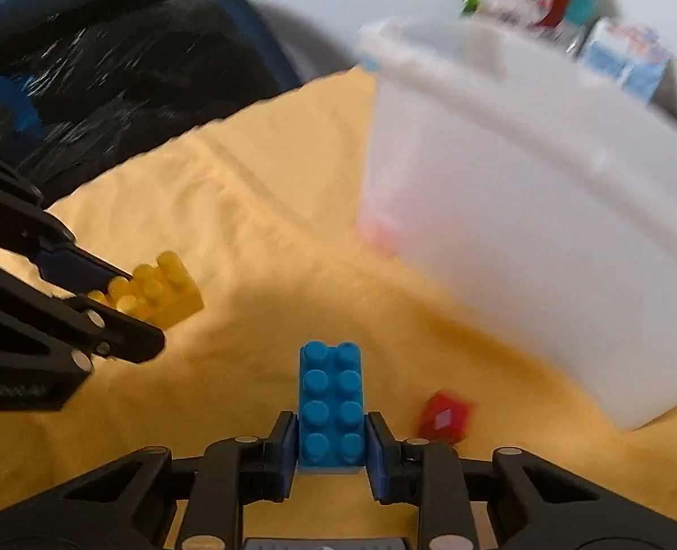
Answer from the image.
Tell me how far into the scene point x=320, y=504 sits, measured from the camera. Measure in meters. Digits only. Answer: 0.167
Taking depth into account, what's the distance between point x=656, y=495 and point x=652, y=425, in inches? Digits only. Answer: 1.9
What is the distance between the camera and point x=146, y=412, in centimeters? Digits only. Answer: 18.2
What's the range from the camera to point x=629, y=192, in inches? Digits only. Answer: 5.4
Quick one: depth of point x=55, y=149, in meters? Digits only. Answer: 0.547
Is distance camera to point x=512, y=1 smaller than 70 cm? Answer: yes
